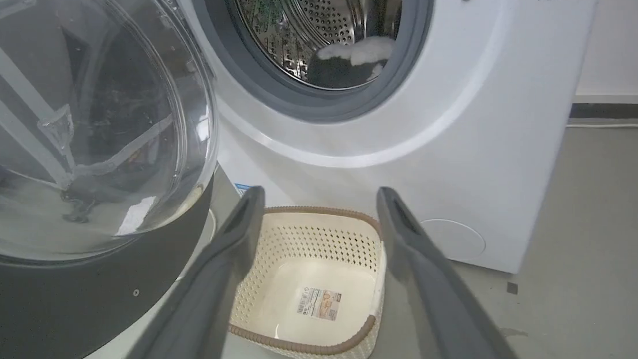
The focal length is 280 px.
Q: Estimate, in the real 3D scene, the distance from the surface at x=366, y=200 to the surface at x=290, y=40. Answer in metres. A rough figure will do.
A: Around 0.38 metres, point to point.
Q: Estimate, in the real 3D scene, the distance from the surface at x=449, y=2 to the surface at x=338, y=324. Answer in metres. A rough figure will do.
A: Around 0.51 metres, point to point.
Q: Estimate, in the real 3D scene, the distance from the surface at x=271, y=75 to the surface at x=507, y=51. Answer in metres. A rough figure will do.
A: Around 0.36 metres, point to point.
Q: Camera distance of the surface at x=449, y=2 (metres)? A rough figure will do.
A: Roughly 0.27 metres from the viewpoint.
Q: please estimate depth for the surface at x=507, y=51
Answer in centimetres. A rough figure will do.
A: The depth is 26 centimetres.
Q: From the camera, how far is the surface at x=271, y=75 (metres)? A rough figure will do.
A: I'd estimate 0.51 metres.
